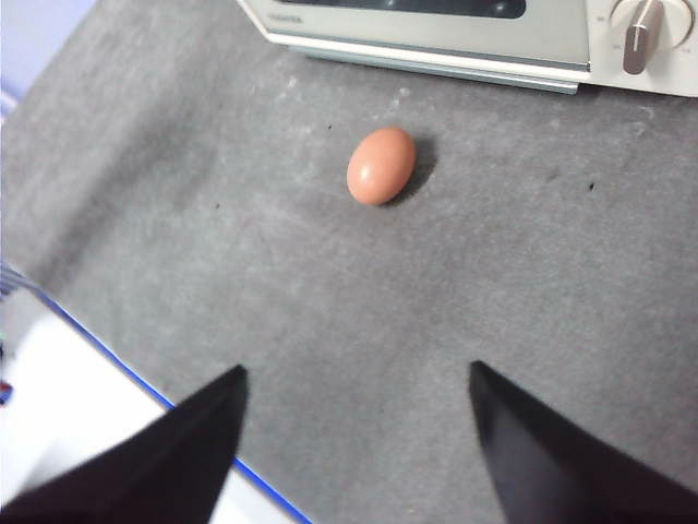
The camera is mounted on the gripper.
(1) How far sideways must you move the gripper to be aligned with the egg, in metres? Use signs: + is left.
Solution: -0.016
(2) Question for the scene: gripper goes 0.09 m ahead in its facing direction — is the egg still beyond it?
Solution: yes
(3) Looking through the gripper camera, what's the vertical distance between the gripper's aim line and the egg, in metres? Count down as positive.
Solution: -0.012
